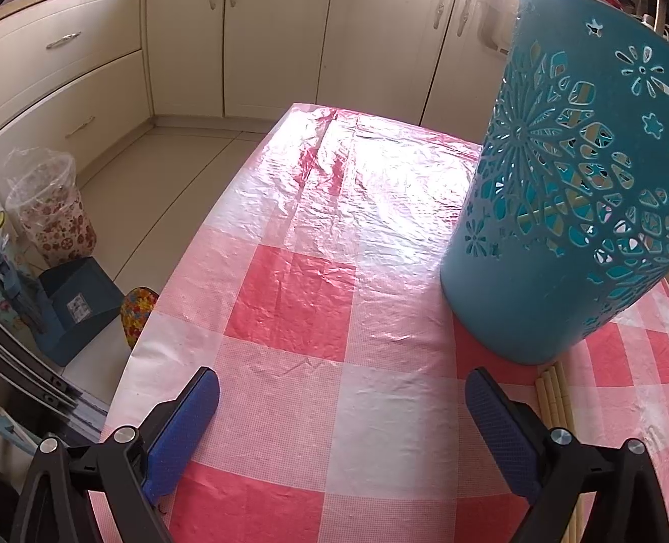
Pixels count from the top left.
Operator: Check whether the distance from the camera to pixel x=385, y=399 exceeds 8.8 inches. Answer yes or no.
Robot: No.
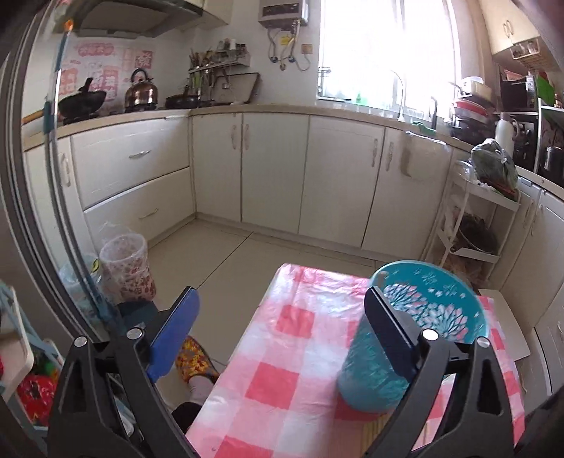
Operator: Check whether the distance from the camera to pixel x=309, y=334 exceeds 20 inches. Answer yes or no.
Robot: No.
